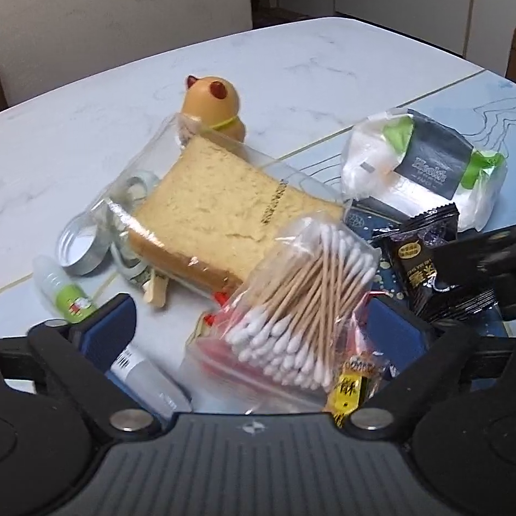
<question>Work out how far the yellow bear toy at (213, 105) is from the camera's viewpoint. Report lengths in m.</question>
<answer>Its depth is about 0.269 meters.</answer>
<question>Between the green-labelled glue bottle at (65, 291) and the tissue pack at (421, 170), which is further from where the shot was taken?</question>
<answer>I'd go with the tissue pack.</answer>
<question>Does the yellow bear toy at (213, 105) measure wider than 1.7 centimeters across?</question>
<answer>yes</answer>
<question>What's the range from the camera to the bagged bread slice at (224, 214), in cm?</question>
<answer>I'd estimate 21.6 centimeters.</answer>
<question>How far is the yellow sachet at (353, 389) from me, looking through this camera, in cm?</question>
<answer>Close to 15.0 centimeters.</answer>
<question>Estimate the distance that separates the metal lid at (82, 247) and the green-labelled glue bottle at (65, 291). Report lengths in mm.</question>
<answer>They're about 33 millimeters apart.</answer>
